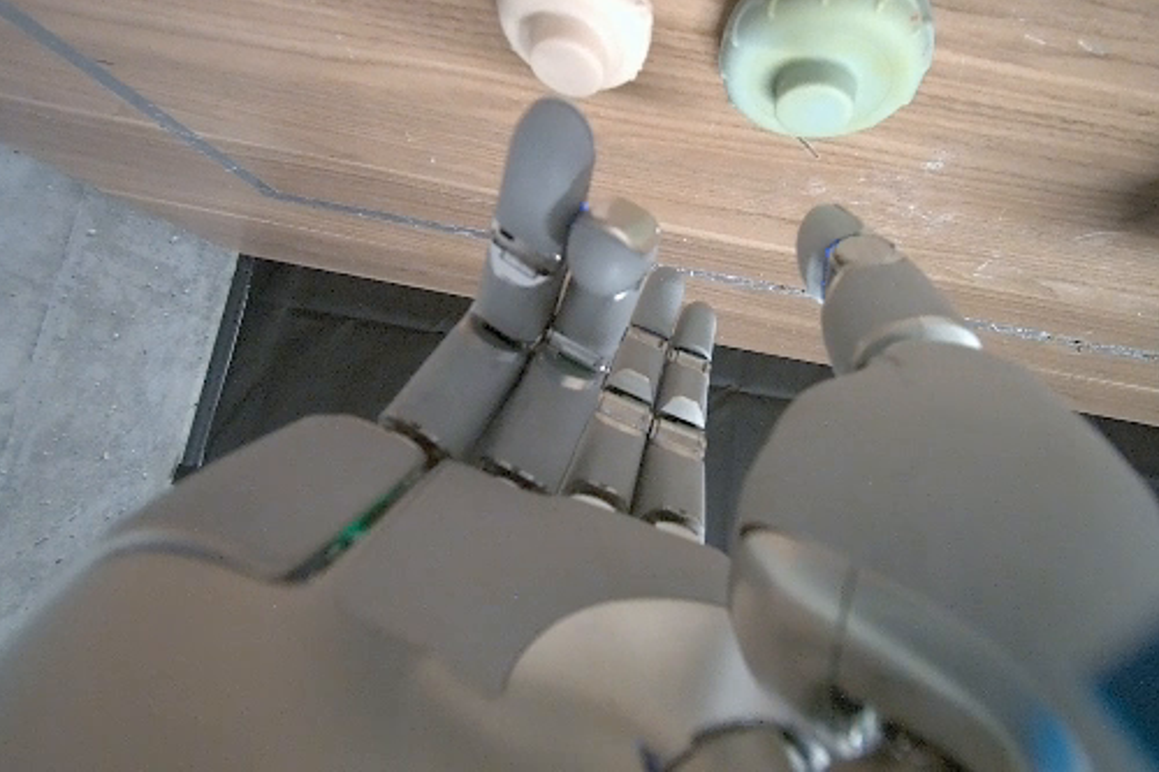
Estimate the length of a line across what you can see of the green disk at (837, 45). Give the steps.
Physical span: about 6.1 cm
Opposite edges: (722, 45), (932, 45)
Apparent span = 932 - 722 = 210 px
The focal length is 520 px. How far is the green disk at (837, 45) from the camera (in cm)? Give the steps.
Depth = focal length * physical span / apparent span = 520 * 6.1 / 210 = 15.1 cm
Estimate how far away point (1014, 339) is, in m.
0.43
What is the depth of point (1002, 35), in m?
0.16
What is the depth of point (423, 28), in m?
0.20
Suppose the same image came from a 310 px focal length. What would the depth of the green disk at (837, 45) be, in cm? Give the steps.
Depth = focal length * physical span / apparent span = 310 * 6.1 / 210 = 9.0 cm
